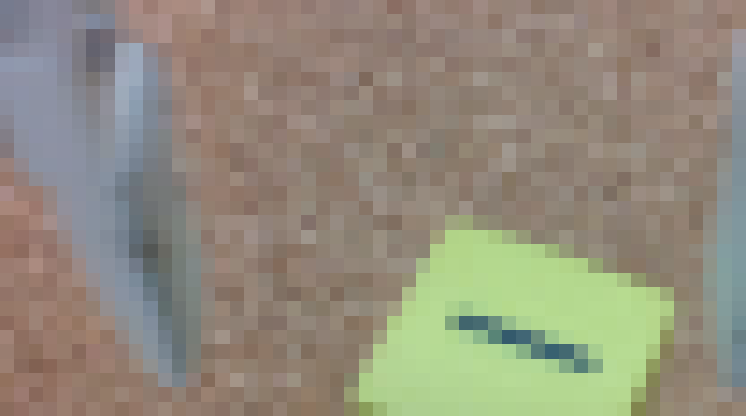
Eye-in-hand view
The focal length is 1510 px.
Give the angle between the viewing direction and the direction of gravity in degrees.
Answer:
42
